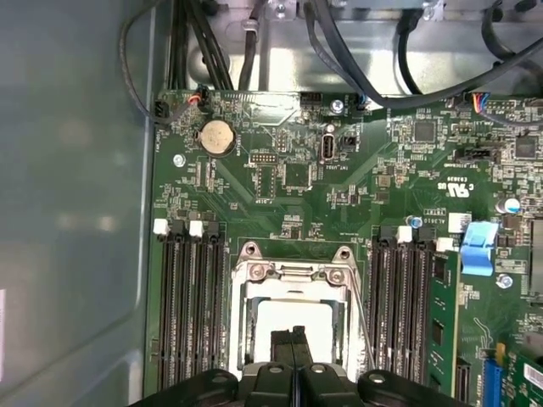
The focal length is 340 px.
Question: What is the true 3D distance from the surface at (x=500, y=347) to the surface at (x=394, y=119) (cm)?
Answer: approximately 14.1 centimeters

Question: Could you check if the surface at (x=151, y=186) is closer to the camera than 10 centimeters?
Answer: no

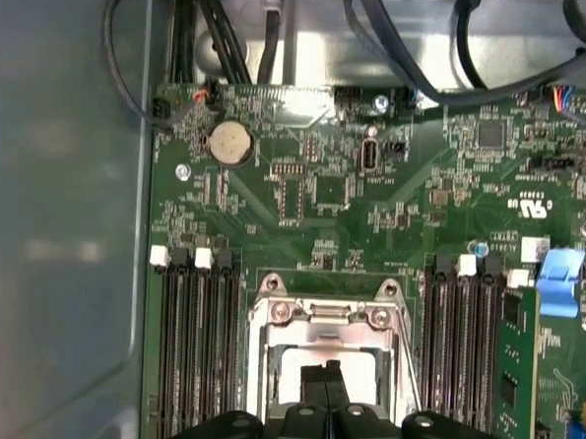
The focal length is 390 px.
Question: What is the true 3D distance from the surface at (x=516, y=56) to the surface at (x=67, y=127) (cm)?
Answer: approximately 20.6 centimeters

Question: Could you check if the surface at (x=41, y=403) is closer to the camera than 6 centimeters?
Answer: no

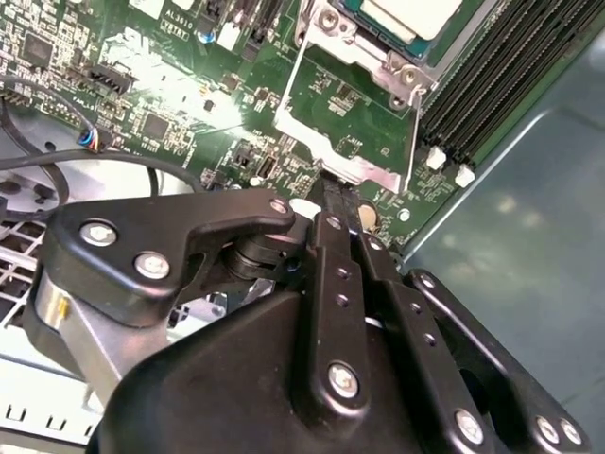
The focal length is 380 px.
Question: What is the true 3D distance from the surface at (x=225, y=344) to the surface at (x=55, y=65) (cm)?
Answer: approximately 17.6 centimeters

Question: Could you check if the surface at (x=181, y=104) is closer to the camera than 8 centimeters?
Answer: no

